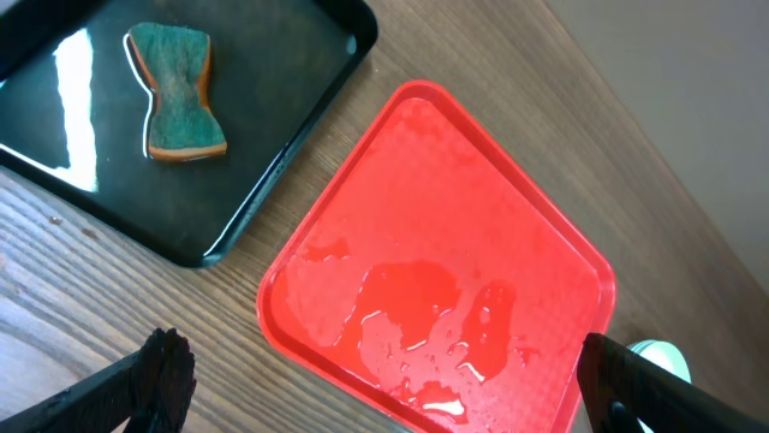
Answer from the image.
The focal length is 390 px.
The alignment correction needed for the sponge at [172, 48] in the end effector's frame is 151 millimeters to the left and 59 millimeters up.
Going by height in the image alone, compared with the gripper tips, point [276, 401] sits lower.
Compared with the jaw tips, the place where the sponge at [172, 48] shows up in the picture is higher.
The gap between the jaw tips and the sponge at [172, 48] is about 281 millimeters.
